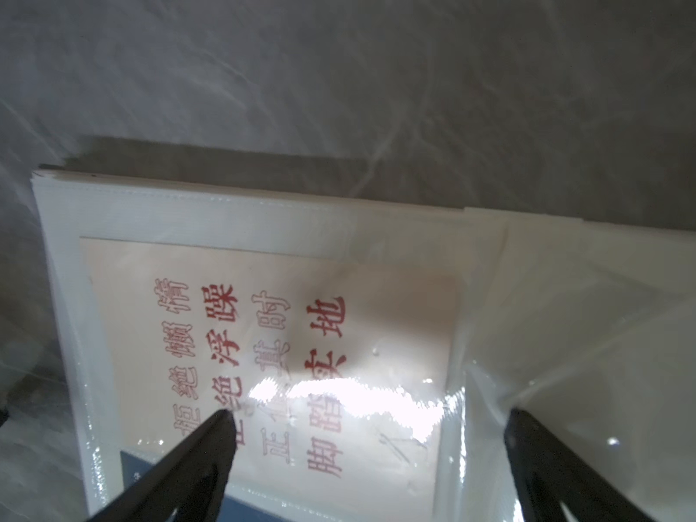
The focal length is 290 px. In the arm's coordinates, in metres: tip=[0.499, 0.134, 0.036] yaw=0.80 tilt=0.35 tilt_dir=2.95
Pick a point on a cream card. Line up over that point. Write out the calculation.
Cream card: at (306, 343)
Where the gripper would land: (379, 396)
Error right in the picture ≈ -0.028 m
Error up in the picture ≈ 0.017 m
Picture right, in the arm's axes = (cos(yaw), sin(yaw)) = (cos(0.80), sin(0.80)) = (0.697, 0.717)
Picture up, in the arm's axes = (-sin(yaw), cos(yaw)) = (-0.717, 0.697)
Move = error right · picture right + error up · picture up = -0.028 · (0.697, 0.717) + 0.017 · (-0.717, 0.697) = (-0.032, -0.008) m
New position = tip + move = (0.499, 0.134) + (-0.032, -0.008) = (0.467, 0.126) m
Length of the move = √((-0.032)² + (-0.008)²) = 0.033 m
Lined up before moving (within 0.02 m)? 0.033 ≥ 0.02, so no
